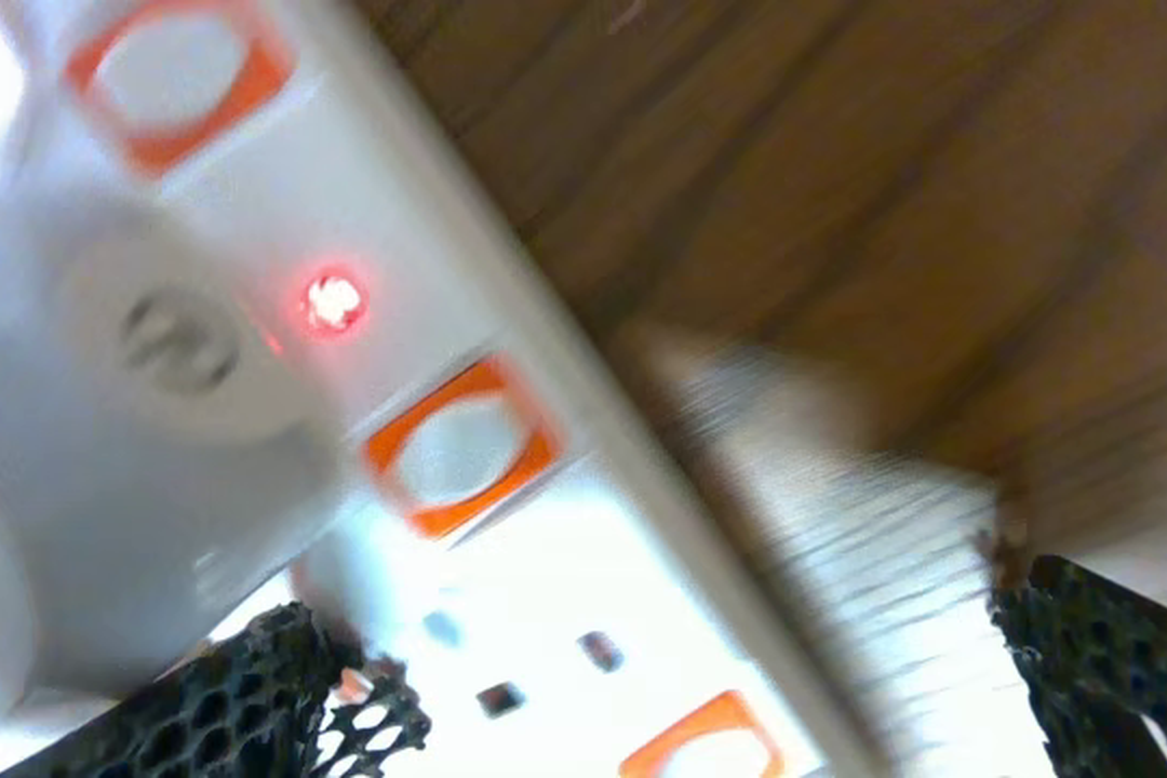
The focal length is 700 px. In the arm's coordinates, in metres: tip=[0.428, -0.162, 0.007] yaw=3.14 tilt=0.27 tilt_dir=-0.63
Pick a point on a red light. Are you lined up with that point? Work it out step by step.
Red light: pixel (336, 303)
Where the gripper would land: (638, 642)
Gap right in the image: about -0.033 m
Gap up in the image: about 0.046 m
Image right, in the arm's axes = (cos(yaw), sin(yaw)) = (cos(3.14), sin(3.14)) = (-1.000, 0.002)
Image up, in the arm's axes = (-sin(yaw), cos(yaw)) = (-0.002, -1.000)
Move = gap right * image right + gap up * image up = -0.033 * (-1.000, 0.002) + 0.046 * (-0.002, -1.000) = (0.033, -0.046) m
Goal = tip + move = (0.428, -0.162) + (0.033, -0.046) = (0.461, -0.208) m
Length of the move = sqrt(0.033^2 + (-0.046)^2) = 0.057 m
Lined up (within 0.02 m)? 0.057 >= 0.02, so no
